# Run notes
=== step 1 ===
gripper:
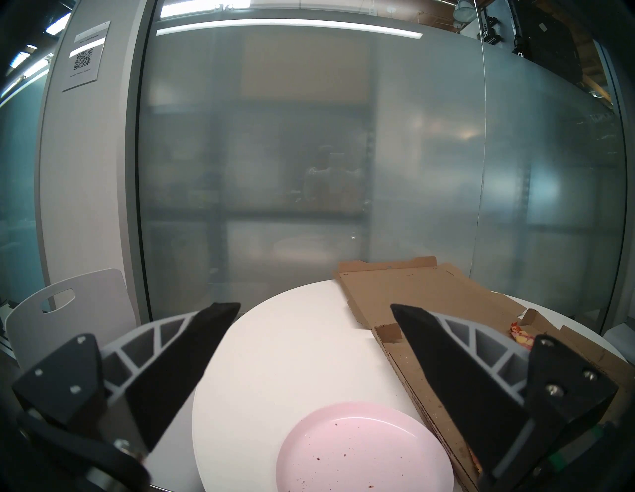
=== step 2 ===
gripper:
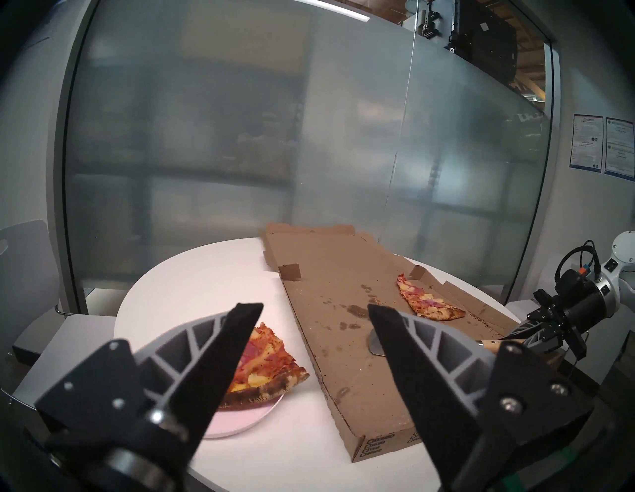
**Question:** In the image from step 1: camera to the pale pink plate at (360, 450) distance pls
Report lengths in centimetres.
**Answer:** 24.6

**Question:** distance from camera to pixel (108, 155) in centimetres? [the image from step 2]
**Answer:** 76.1

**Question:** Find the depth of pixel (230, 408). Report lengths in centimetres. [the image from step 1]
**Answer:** 30.2

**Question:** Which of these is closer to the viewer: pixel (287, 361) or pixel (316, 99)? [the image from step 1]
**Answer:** pixel (287, 361)

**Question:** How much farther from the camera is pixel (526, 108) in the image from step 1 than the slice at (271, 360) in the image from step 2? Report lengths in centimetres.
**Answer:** 54.7

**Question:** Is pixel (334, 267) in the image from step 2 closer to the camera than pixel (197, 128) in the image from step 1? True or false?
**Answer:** True

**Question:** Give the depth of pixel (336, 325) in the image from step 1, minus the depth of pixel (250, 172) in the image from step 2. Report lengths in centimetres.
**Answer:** -39.9

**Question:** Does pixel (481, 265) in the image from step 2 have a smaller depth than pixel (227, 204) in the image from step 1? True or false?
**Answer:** False

